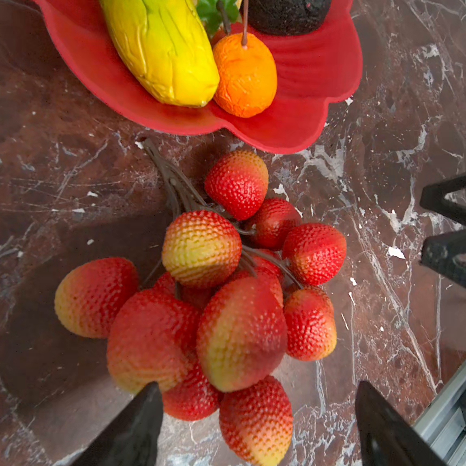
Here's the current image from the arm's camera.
Sliding the dark avocado toward the green-yellow fruit @ [155, 29]? Push it right or left, as the camera sees it? -> Left
Which half of the picture (right or left) would you mask so that the part of the red fruit bowl @ [317, 58] disappears? -> Right
If the green-yellow fruit @ [155, 29] were knocked directly away from the strawberry @ [236, 179], would it slide toward the left or right edge of the picture? -> Left
If the camera may only move in a straight line, which of the dark avocado or the green-yellow fruit @ [155, 29] is the longer trip to bump? -> The dark avocado
